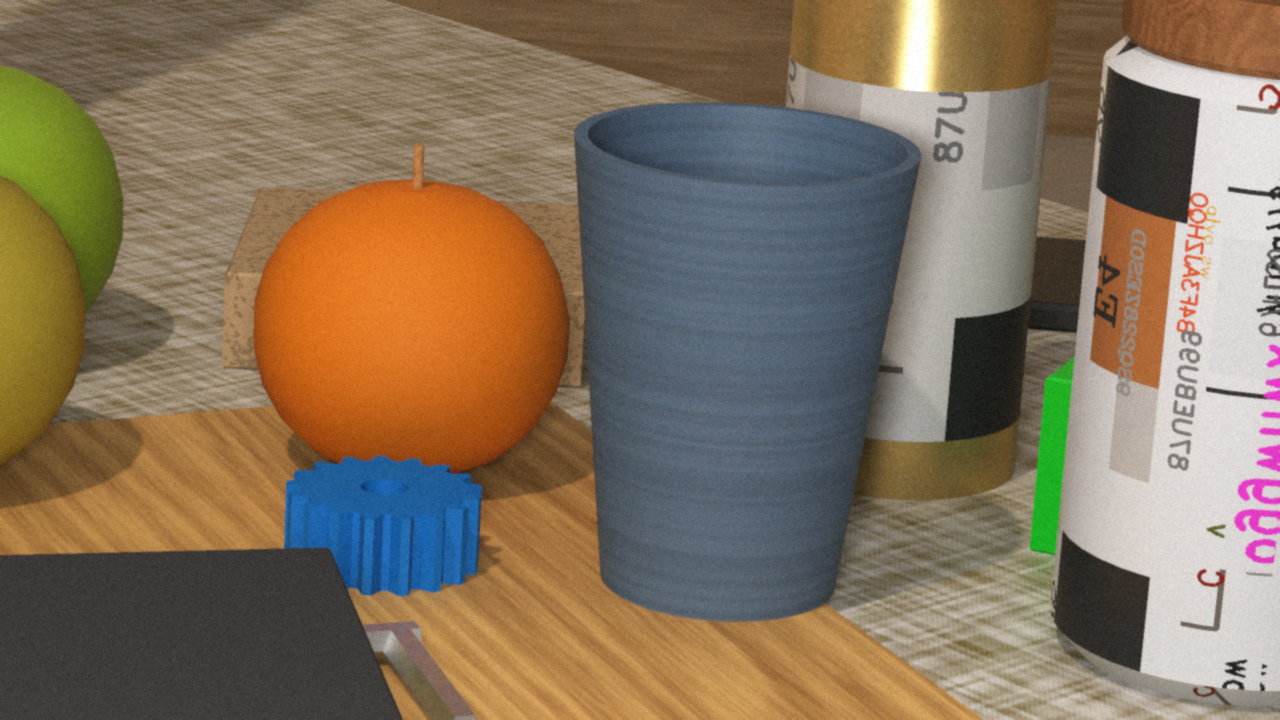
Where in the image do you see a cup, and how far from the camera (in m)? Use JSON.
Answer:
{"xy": [733, 344], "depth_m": 0.772}

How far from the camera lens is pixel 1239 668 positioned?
76.7 cm

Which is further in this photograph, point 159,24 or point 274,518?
point 159,24

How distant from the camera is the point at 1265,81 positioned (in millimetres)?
736

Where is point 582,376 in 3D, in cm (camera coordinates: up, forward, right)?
(-0.4, 97.3, -1.5)

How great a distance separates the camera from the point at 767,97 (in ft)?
13.363

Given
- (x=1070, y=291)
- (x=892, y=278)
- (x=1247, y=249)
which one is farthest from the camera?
(x=1070, y=291)

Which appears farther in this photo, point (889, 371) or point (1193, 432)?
point (889, 371)

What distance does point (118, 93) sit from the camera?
4.116ft

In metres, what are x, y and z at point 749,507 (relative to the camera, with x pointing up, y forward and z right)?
(-0.032, 0.788, 0.024)

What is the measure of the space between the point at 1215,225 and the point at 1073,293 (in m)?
0.307

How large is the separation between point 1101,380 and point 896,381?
0.384ft

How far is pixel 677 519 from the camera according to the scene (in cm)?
79.1

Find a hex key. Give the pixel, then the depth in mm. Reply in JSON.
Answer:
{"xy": [417, 669], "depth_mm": 743}

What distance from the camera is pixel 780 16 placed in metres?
4.045

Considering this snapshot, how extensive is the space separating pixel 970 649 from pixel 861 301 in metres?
0.081

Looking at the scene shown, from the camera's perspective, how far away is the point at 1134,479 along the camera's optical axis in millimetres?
766

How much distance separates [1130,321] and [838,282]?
2.44 inches

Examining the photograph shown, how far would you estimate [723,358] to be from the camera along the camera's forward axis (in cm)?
77.4
